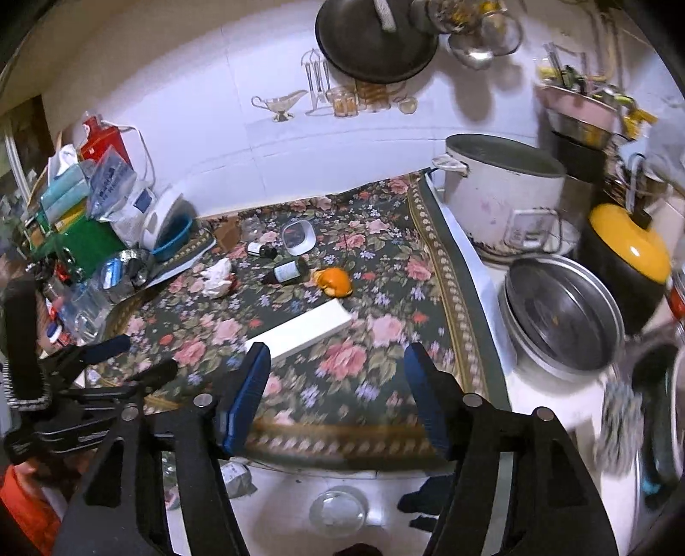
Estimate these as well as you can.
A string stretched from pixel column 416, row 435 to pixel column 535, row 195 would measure 14.6in.
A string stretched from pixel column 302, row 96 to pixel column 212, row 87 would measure 8.6in.
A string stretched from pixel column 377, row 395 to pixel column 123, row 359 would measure 18.6in.
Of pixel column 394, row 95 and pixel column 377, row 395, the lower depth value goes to pixel column 377, row 395.
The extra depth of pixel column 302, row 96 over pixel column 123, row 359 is 3.1in.
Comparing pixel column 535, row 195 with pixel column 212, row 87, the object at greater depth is pixel column 212, row 87.
